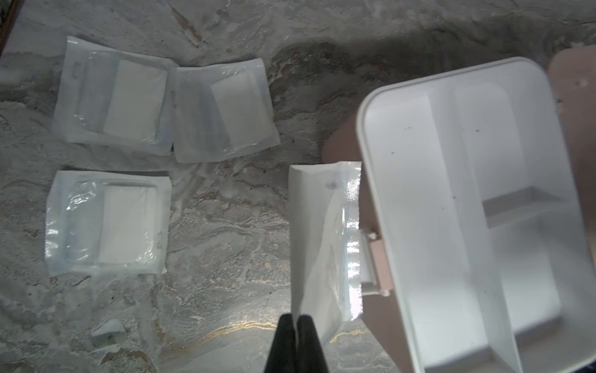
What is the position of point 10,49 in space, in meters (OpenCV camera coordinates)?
(-0.293, -0.130, 0.261)

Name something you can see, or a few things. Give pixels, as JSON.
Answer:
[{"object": "open pink rounded plastic kit", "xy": [338, 150]}]

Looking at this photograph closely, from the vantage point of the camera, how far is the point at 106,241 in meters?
0.256

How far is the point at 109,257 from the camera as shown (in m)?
0.256

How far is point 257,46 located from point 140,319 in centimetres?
30.6

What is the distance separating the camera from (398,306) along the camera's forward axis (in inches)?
6.65

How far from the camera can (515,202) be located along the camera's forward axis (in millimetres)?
213

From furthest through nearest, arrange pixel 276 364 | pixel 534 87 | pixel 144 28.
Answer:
pixel 144 28, pixel 534 87, pixel 276 364

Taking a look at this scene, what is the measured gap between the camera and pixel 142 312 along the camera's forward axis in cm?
26.6

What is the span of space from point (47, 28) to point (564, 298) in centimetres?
54.3

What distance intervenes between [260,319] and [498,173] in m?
0.265

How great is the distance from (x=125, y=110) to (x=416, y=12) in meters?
0.360

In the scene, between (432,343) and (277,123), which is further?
(277,123)

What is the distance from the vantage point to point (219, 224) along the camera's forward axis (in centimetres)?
28.0

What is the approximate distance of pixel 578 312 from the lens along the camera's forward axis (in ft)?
0.666

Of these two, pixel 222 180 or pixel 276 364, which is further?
pixel 222 180

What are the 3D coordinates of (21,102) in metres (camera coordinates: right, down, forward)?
(-0.281, -0.080, 0.259)

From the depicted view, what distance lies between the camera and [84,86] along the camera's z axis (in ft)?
0.844
